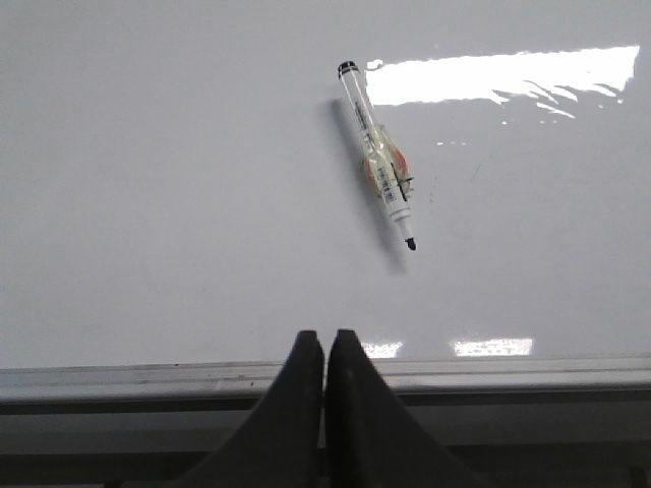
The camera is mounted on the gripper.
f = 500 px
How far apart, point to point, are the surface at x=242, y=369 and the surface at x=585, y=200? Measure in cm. 25.6 cm
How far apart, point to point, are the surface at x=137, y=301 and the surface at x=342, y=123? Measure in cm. 18.5 cm
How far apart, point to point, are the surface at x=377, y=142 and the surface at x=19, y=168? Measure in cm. 24.6 cm
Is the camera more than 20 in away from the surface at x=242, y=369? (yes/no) no
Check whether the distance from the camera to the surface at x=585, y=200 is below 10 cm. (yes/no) no
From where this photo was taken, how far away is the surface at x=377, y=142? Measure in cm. 33.1 cm
